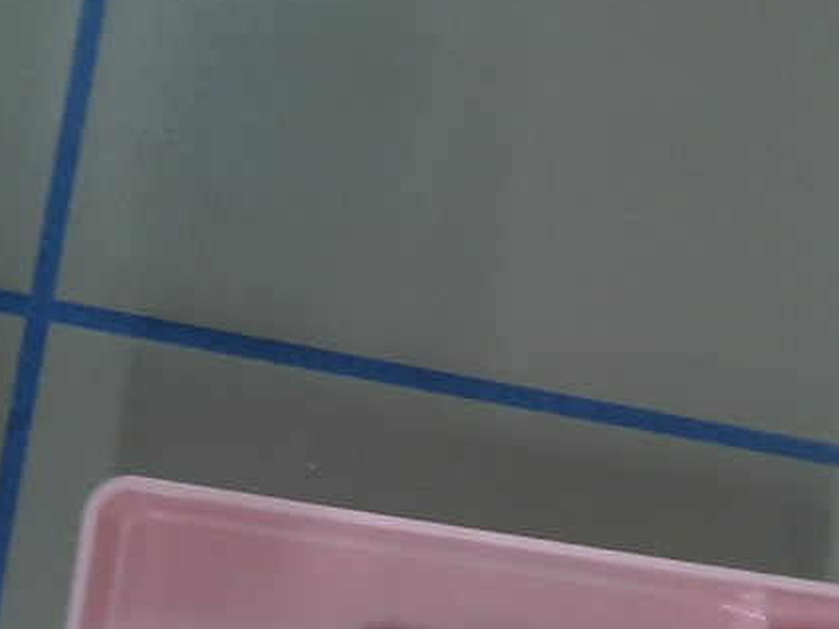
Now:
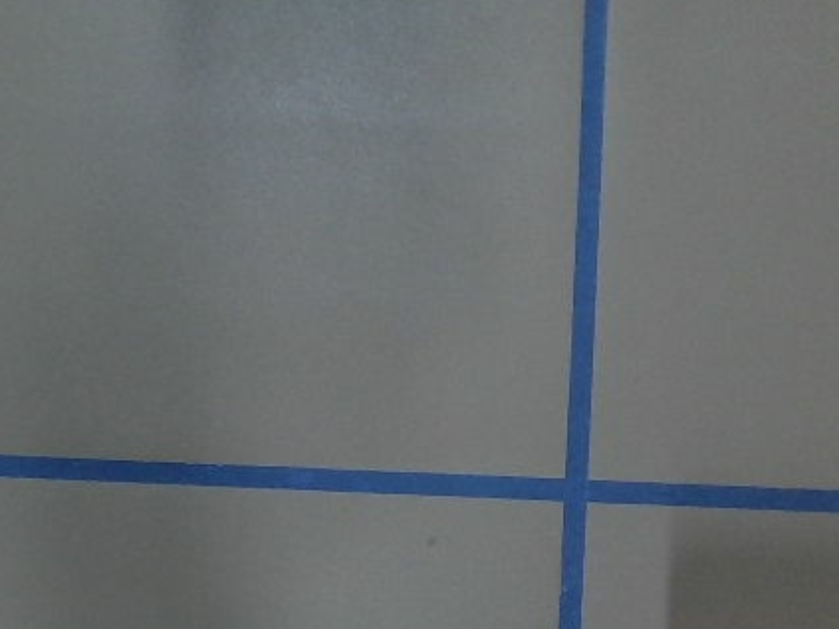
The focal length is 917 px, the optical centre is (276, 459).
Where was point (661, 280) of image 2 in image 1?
[152, 117]
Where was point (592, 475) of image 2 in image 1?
[57, 295]
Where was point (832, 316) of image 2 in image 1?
[312, 178]
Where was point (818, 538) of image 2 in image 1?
[273, 387]
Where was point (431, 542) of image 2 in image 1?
out of view
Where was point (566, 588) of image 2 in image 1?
[15, 404]
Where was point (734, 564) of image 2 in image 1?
[189, 402]
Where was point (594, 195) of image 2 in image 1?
[96, 23]
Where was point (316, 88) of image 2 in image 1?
out of view
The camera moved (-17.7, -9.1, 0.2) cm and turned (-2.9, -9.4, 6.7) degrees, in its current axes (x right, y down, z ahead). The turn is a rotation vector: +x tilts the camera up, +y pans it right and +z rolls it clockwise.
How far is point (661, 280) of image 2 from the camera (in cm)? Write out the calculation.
Match in image 1: (152, 117)
Lens distortion: small
With the camera's turn undone = (152, 117) rotated by (2.9, 9.4, -6.7) degrees = (260, 76)
Disparity in x = 260 − 661 = -401 px
Pixels from centre = 260 − 276 = -16 px
Depth = (focal length × move right − pixels from centre × move ahead) / disparity = (917 × (-17.7) − (-16) × 0.2) / (-401) = (-16230.9 − (-3.2)) / (-401) = -16227.7 / (-401) = 40.5 cm
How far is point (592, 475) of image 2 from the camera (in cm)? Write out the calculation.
Match in image 1: (57, 295)
Lens distortion: small
With the camera's turn undone = (57, 295) rotated by (2.9, 9.4, -6.7) degrees = (190, 269)
Disparity in x = 190 − 592 = -402 px
Pixels from centre = 190 − 276 = -86 px
Depth = (focal length × move right − pixels from centre × move ahead) / disparity = (917 × (-17.7) − (-86) × 0.2) / (-402) = (-16230.9 − (-17.2)) / (-402) = -16213.7 / (-402) = 40.3 cm
